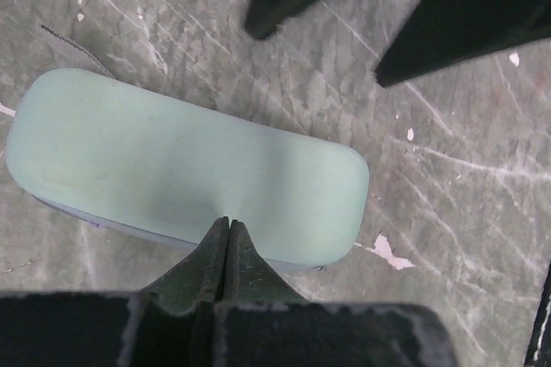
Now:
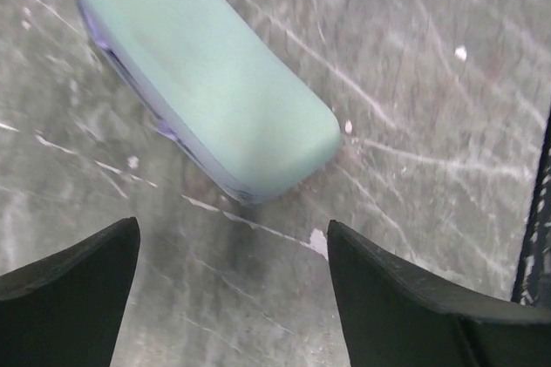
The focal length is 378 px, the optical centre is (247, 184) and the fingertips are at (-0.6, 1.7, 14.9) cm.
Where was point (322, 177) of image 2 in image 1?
[385, 184]
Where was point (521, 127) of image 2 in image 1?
out of view
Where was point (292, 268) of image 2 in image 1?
[359, 272]
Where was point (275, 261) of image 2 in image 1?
[343, 266]
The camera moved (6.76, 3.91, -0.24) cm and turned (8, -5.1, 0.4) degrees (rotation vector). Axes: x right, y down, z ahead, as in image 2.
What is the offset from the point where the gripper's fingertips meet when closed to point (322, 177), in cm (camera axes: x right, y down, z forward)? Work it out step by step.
Match in image 1: (385, 184)
Lens distortion: small
Without the rotation = (385, 184) rotated by (-8, 5.1, -0.4) degrees = (426, 237)
Shift in x = 426 - 322 = 104 px
Pixels from centre = 426 - 247 = 179 px
Depth = (focal length * move right - pixels from centre * move ahead) / shift = (378 * 6.76 - 179 * (-0.24)) / 104 = (2555.28 - (-42.96)) / 104 = 2598.24 / 104 = 25.0 cm
Right of the camera = (x - centre x) * depth / focal length = (322 - 247) * 25.0 / 378 = 5.0 cm
Down from the camera = (y - centre y) * depth / focal length = (177 - 184) * 25.0 / 378 = -0.5 cm
From the fingertips = (right, down, depth) - fingertips = (5.0, -0.5, 25.0) - (-0.6, 1.7, 14.9) = (5.6, -2.2, 10.1) cm
Between the fingers? no
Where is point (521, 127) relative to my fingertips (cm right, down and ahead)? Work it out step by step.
Match in image 1: out of view, so can't triangulate
Estimated depth ~ 26.3 cm
Right of the camera ~ 19.4 cm
Down from the camera ~ -4.0 cm
From the fingertips = (right, down, depth) - fingertips = (19.4, -4.0, 26.3) - (-0.6, 1.7, 14.9) = (20.0, -5.7, 11.4) cm
Between the fingers? no
